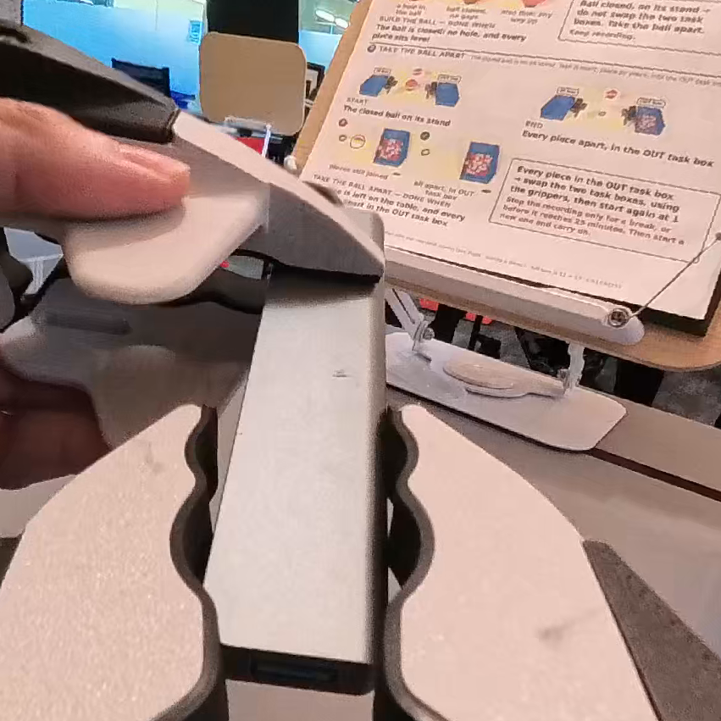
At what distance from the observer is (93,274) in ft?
0.404

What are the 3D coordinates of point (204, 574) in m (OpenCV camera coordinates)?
(-0.024, 0.034, 0.099)

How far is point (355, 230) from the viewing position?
0.538 ft

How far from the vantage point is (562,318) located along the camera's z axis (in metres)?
0.440

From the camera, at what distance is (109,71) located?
0.151m

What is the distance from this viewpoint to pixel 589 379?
2339 mm

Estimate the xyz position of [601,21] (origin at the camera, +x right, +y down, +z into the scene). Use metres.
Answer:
(0.154, -0.214, 0.499)

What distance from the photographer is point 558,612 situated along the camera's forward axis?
81 millimetres

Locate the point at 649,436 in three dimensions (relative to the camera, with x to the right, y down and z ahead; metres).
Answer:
(0.226, 0.067, 0.558)

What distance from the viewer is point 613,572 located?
0.088 metres

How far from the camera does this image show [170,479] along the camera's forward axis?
10.0 cm

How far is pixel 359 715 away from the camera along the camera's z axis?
215 mm
